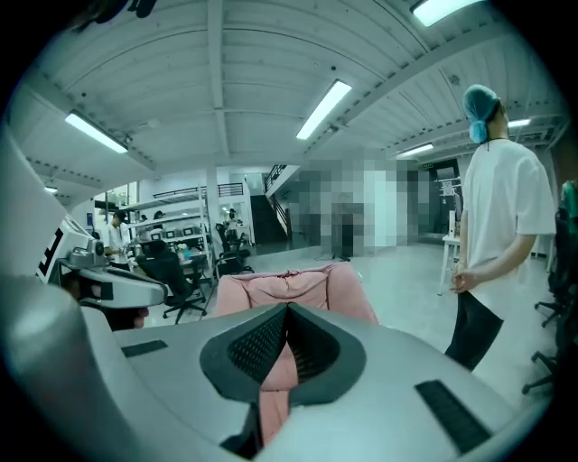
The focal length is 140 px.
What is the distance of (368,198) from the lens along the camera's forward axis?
3131mm

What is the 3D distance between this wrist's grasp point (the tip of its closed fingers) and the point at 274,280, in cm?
53.2

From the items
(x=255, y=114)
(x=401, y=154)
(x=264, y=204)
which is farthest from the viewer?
(x=264, y=204)

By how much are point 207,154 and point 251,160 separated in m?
1.041

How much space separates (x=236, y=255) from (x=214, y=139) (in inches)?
88.68

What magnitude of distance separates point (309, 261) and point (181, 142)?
3835 mm

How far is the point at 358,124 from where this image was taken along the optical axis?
6.669 feet

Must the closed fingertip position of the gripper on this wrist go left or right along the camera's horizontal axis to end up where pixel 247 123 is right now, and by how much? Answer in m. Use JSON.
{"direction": "left", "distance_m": 0.683}

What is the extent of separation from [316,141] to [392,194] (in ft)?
8.775

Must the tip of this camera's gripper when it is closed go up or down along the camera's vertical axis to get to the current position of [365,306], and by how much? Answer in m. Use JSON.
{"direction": "down", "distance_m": 0.225}

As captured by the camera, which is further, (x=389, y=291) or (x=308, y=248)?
(x=308, y=248)

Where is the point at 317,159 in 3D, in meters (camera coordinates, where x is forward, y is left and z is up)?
(3.487, -0.809, 2.143)

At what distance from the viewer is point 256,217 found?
5012 mm

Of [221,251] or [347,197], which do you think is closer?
[221,251]

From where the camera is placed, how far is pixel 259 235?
5036 millimetres

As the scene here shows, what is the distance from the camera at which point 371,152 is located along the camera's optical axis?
3032 mm

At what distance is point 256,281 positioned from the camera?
1.980 ft

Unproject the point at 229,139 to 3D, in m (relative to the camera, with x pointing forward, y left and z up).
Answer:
(2.223, 1.151, 1.887)

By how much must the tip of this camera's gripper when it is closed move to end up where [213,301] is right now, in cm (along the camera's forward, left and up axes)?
(164.8, 110.4, -93.2)

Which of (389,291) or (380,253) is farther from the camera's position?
(380,253)

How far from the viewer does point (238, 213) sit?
4.622 meters

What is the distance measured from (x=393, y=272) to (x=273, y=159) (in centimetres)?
364.4

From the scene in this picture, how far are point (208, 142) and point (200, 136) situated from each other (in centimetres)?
21.6

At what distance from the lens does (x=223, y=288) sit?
1.769ft

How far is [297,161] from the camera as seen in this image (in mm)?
3312

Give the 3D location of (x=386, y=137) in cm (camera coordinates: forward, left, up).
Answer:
(237.7, -231.4, 230.8)

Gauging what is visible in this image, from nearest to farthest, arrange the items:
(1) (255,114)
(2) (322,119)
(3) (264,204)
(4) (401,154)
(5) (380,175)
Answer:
(2) (322,119), (1) (255,114), (4) (401,154), (5) (380,175), (3) (264,204)
